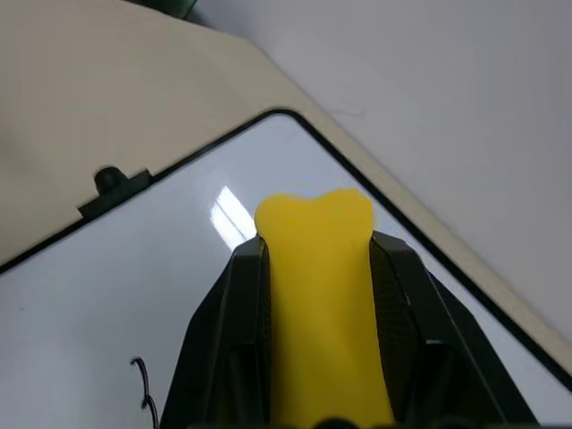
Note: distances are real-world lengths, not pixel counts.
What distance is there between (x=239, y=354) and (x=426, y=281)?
3.9cm

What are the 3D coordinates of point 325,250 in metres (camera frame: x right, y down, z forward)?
(0.012, 0.010, 0.094)

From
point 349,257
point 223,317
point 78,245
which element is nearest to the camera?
point 223,317

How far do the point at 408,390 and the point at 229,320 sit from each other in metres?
0.036

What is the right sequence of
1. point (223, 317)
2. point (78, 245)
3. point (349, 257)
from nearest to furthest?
point (223, 317), point (349, 257), point (78, 245)

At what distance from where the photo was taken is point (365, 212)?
10.1 centimetres

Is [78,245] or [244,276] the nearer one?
[244,276]

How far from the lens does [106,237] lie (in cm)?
14.6

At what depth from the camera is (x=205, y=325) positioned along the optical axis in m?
0.067

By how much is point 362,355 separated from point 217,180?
10.1cm

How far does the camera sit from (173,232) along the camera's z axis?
0.482 feet

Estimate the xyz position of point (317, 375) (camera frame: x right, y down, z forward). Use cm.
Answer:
(0.8, 3.8, 8.1)

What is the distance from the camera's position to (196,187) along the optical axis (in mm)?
156

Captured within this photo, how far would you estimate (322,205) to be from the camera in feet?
0.331

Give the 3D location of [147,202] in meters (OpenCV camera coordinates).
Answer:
(-0.058, -0.005, 0.153)

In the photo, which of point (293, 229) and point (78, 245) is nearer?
point (293, 229)

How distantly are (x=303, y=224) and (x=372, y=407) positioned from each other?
0.047m

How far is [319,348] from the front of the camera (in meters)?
0.084

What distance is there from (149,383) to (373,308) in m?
0.085

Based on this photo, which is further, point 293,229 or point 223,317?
point 293,229

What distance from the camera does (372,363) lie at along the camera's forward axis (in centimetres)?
8.1

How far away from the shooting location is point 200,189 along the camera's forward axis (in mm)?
156
